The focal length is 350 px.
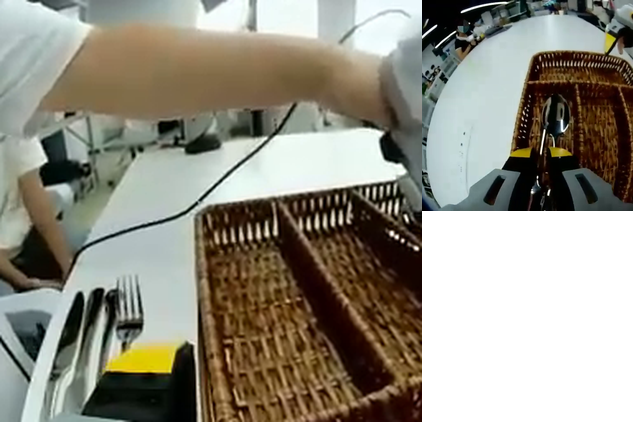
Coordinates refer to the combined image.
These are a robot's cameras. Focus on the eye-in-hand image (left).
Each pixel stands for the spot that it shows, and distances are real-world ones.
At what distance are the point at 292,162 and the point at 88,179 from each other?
3040 millimetres

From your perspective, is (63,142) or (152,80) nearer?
(152,80)

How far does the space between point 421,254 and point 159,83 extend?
25.3 centimetres

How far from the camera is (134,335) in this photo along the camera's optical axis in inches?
10.81

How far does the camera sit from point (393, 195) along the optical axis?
353 millimetres

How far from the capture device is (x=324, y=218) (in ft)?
1.193

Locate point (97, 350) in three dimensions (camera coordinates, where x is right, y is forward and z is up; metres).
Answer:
(-0.102, 0.263, -0.109)

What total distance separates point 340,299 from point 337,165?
46.7 cm

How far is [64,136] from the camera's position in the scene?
130.13 inches

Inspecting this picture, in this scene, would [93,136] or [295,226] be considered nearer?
[295,226]

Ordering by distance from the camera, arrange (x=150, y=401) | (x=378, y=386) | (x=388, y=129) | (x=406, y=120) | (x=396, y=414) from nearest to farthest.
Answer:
(x=150, y=401)
(x=396, y=414)
(x=378, y=386)
(x=406, y=120)
(x=388, y=129)

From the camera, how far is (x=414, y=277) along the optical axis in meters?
0.239

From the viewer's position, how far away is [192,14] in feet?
11.763

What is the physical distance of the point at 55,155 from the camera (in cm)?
308.1

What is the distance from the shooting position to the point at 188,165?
747mm

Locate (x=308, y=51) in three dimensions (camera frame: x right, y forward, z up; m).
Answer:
(0.071, 0.253, 0.128)

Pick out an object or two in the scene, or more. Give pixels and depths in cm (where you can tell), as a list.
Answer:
- dark cable (200,202)
- basket (297,327): 24.4 cm
- fork (126,310): 30.6 cm

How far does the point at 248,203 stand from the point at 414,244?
173 millimetres
